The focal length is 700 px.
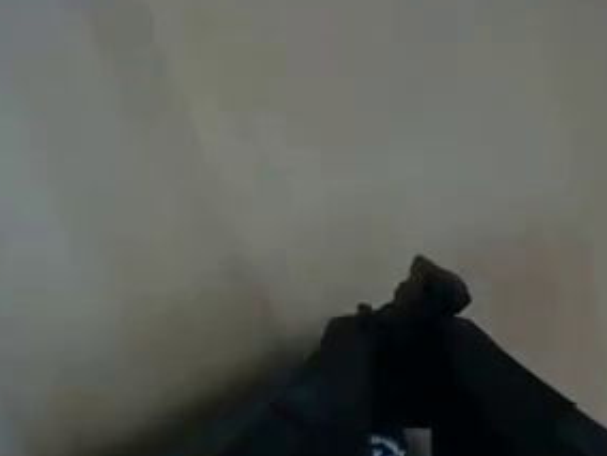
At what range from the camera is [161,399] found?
0.209 m

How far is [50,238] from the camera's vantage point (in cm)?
18.9

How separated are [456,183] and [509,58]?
0.112 feet

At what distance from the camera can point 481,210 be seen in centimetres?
18.4

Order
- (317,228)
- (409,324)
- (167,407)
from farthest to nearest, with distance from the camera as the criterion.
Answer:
(167,407) → (317,228) → (409,324)

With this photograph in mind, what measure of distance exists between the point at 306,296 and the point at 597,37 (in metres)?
0.101

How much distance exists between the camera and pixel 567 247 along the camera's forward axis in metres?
0.188

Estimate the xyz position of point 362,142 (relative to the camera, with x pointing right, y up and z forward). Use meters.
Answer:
(0.015, 0.022, 0.178)

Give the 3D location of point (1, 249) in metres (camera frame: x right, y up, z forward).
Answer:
(-0.082, -0.006, 0.191)

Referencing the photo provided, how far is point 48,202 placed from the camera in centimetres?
18.5

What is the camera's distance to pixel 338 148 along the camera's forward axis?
0.585 ft

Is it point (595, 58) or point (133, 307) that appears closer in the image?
point (595, 58)

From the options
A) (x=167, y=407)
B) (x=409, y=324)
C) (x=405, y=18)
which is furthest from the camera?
(x=167, y=407)

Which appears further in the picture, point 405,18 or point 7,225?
point 7,225

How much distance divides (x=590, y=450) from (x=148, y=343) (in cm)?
15.6

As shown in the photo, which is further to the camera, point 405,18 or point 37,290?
point 37,290

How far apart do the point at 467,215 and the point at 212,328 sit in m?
0.078

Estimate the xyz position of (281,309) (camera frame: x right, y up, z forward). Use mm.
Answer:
(-6, -23, 197)

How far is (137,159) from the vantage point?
180 mm

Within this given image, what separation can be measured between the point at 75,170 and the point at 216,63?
4.7 cm

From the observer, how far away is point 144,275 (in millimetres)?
193

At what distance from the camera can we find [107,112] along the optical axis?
17.6 cm

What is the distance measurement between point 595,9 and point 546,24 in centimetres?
1.2
